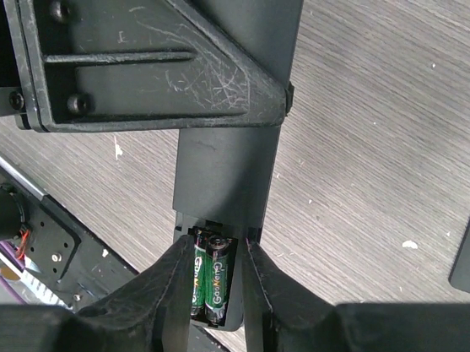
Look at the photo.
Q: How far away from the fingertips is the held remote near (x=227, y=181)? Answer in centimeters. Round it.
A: 3 cm in a straight line.
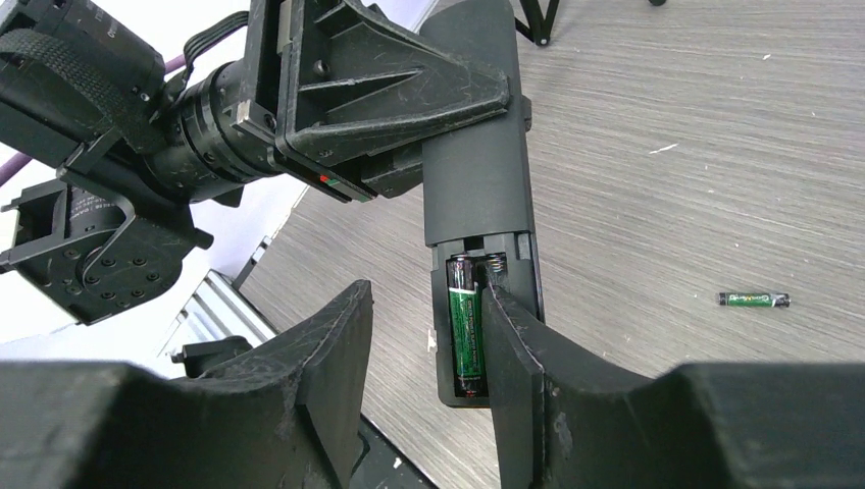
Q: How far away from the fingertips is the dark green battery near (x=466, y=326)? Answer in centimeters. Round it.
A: 2 cm in a straight line.
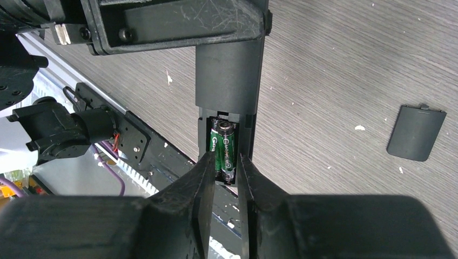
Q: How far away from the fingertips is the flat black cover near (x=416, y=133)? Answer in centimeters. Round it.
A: 22 cm in a straight line.
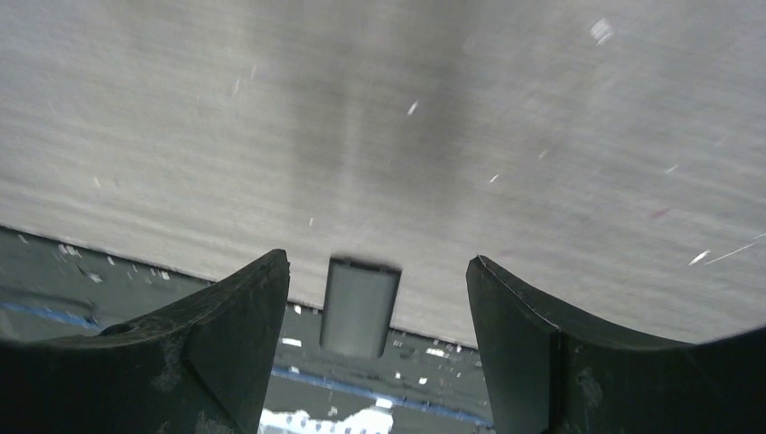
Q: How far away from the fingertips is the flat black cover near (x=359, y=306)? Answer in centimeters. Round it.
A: 8 cm in a straight line.
